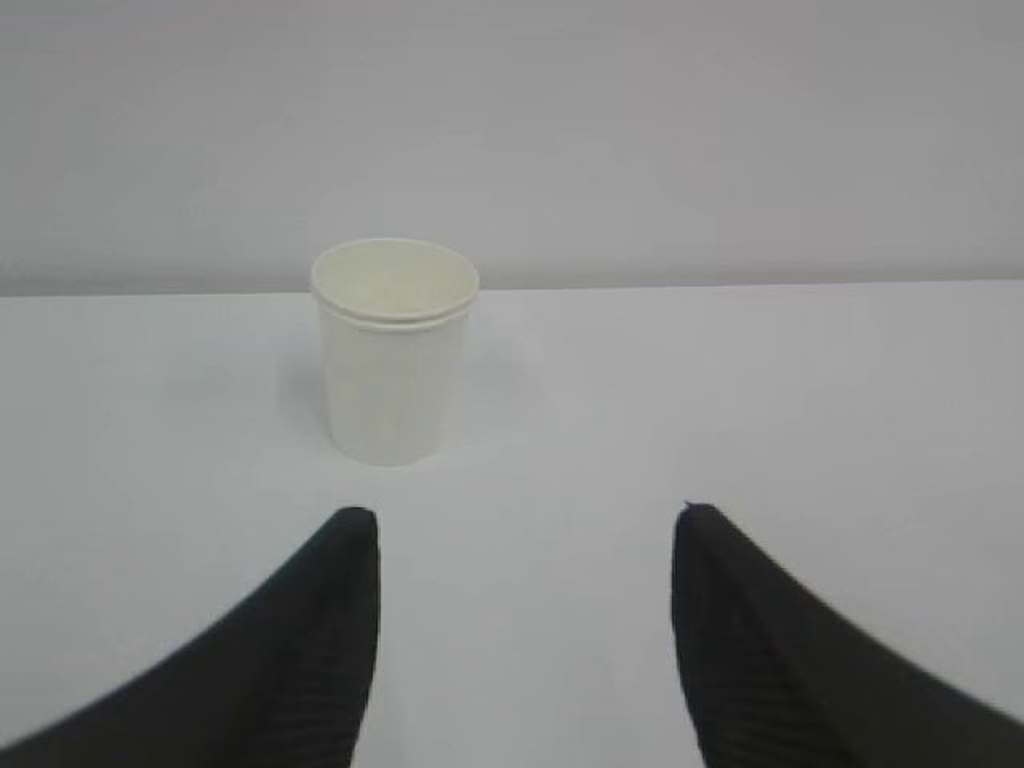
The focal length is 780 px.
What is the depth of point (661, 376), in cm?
45.3
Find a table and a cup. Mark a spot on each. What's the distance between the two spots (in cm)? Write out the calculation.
Table: at (800, 399), depth ≈ 45.0 cm
Cup: at (396, 351), depth ≈ 31.6 cm
Gap in the image plane ≈ 21.3 cm
Depth gap = 45.0 − 31.6 = 13.4 cm
Total distance = √(gap in the image plane² + depth gap²) = √(21.3² + 13.4²) = 25.2 cm
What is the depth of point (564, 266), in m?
0.557
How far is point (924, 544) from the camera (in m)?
0.357
